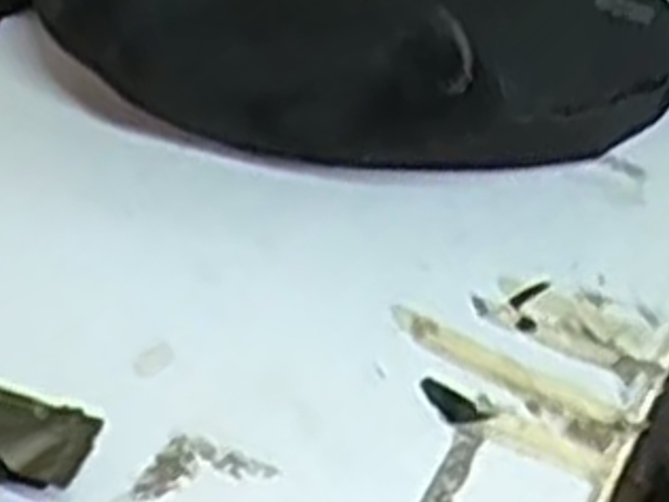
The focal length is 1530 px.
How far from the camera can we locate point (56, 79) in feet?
2.208

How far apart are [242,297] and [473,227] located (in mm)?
100

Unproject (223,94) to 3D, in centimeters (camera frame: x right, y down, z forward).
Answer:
(-4.3, -6.1, 60.6)

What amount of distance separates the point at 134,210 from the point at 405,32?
130 millimetres

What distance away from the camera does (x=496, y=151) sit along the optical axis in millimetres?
606

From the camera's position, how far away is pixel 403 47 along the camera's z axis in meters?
0.602

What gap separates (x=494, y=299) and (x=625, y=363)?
0.188 feet

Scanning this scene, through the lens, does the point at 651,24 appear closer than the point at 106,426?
No

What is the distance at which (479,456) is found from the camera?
56.1 centimetres

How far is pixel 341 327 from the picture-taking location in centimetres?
59.3

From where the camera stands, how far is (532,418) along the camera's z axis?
57.1 cm

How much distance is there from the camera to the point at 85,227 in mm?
618

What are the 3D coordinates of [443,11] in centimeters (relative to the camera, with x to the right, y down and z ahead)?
(4.4, -9.6, 61.6)

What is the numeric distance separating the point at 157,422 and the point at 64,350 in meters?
0.048

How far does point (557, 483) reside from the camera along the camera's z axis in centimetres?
55.2

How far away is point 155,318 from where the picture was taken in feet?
1.942

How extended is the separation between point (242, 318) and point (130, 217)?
6.7 cm

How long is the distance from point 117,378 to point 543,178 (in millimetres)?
200

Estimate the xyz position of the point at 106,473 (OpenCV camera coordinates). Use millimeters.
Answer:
(-81, 80, 553)
